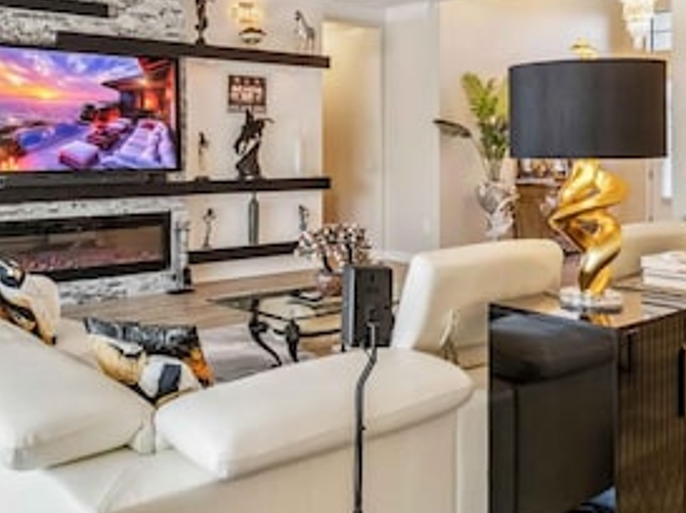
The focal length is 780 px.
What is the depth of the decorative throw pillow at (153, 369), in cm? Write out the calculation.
Edges: (90, 350), (204, 385)
Actual size ~ 33.0 cm
Size in pixels = sqrt((204 - 90)**2 + (385 - 350)**2) = 119 px
Distance from the camera = focal length * actual size / size in pixels = 780 * 33.0 / 119 = 216.3 cm
